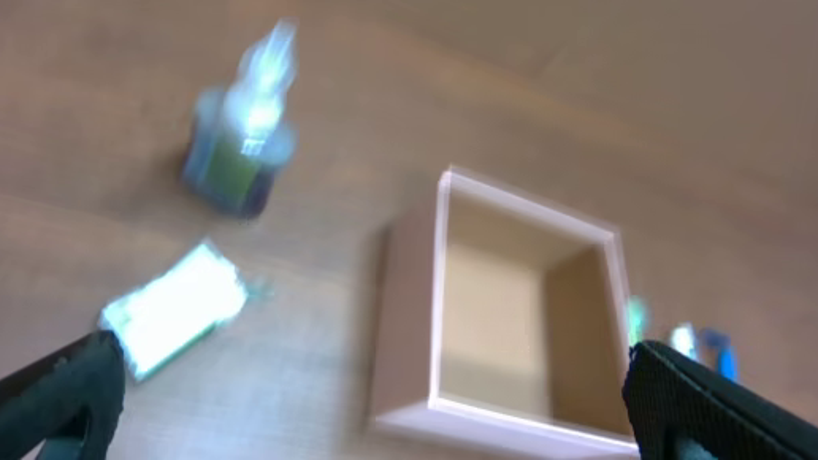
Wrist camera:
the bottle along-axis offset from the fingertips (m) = 0.271
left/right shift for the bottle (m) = left by 0.096
